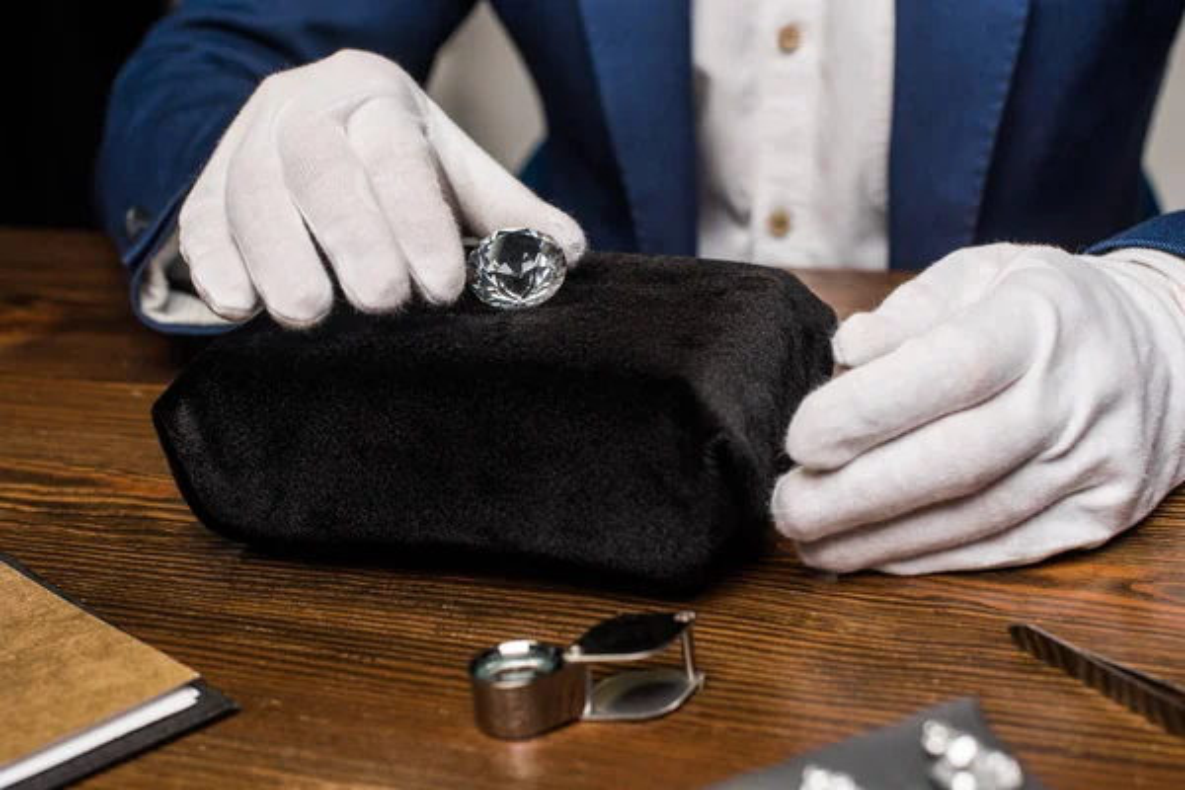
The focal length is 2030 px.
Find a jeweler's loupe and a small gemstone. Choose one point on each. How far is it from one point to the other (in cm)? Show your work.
Jeweler's loupe: at (569, 684), depth ≈ 55.8 cm
Small gemstone: at (516, 269), depth ≈ 67.2 cm
Offset across the image ≈ 12.2 cm
Depth offset = 67.2 - 55.8 = 11.4 cm
Straight-line distance = √(offset across the image² + depth offset²) = √(12.2² + 11.4²) = 16.7 cm
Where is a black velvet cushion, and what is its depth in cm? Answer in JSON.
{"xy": [514, 425], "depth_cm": 61.4}
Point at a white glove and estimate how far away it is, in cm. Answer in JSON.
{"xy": [346, 198], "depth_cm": 68.5}
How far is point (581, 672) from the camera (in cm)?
56.0
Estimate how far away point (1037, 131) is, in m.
1.002
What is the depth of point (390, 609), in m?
0.621
